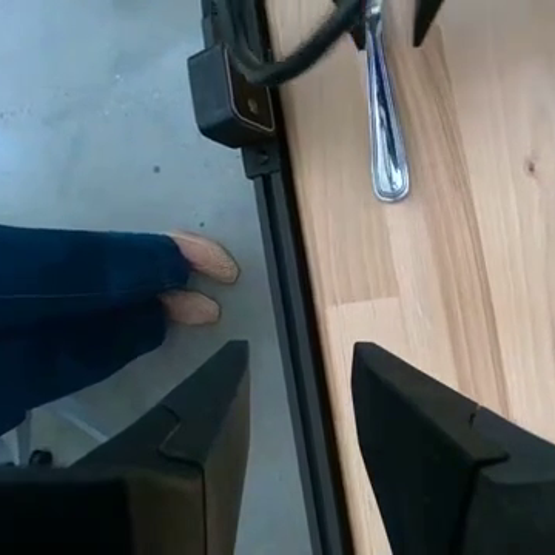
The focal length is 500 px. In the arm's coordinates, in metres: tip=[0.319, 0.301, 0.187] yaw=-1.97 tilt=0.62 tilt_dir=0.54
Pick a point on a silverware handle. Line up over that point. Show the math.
Silverware handle: at (389, 159)
Going straight down, the gripper lands at: (450, 310)
Gap right in the picture ≈ -0.034 m
Gap up in the picture ≈ 0.085 m
Picture right, in the arm's axes = (cos(yaw), sin(yaw)) = (cos(-1.97), sin(-1.97)) = (-0.389, -0.921)
Picture up, in the arm's axes = (-sin(yaw), cos(yaw)) = (0.921, -0.389)
Move = gap right * picture right + gap up * picture up = -0.034 * (-0.389, -0.921) + 0.085 * (0.921, -0.389) = (0.092, -0.002) m
Goal = tip + move = (0.319, 0.301) + (0.092, -0.002) = (0.411, 0.299) m
Length of the move = sqrt(0.092^2 + (-0.002)^2) = 0.092 m
Already lined up (within 0.02 m)? 0.092 >= 0.02, so no
